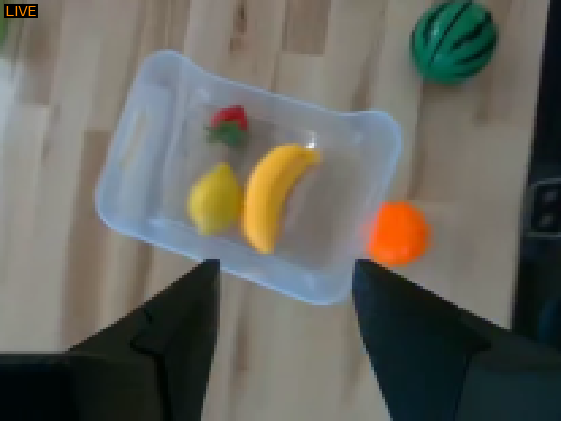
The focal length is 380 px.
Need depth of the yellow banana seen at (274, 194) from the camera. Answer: around 0.310 metres
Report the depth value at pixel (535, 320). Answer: around 0.318 metres
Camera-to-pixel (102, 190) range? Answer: around 0.353 metres
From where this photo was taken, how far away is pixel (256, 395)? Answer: around 0.335 metres
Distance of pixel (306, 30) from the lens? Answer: around 0.348 metres
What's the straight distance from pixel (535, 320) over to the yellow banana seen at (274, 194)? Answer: around 0.236 metres
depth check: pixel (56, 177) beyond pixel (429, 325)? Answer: yes
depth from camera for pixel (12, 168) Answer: around 0.361 metres
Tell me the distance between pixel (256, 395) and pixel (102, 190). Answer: around 0.237 metres
